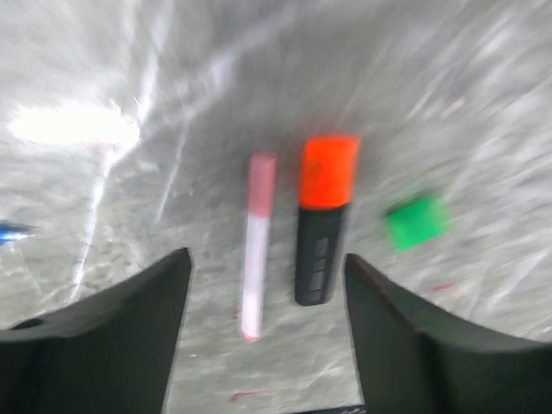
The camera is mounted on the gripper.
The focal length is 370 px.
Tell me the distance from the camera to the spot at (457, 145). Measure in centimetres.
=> It's about 20.2 centimetres away.
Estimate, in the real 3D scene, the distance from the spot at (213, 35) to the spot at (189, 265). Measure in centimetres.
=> Roughly 9.6 centimetres in a straight line.
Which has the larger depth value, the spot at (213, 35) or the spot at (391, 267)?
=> It's the spot at (391, 267).
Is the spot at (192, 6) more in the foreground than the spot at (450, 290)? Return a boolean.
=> true
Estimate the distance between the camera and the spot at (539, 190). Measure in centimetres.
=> It's roughly 23.0 centimetres from the lens.
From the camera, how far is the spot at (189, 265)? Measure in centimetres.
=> The depth is 15.1 centimetres.
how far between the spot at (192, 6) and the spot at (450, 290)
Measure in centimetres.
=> About 24.0 centimetres.
